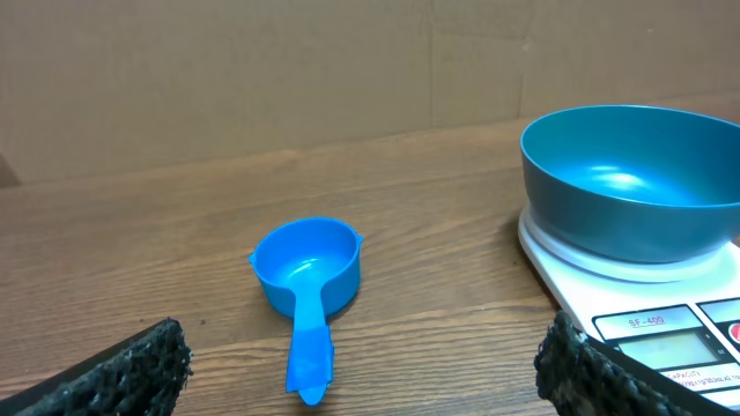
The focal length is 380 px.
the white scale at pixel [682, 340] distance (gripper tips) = 24.9 centimeters
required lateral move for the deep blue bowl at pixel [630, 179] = right
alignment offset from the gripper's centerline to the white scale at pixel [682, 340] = 19.9 centimeters right and 10.7 centimeters down
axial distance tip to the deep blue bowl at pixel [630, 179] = 25.2 centimeters
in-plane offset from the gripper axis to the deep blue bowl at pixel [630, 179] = 24.0 centimeters right and 5.5 centimeters down
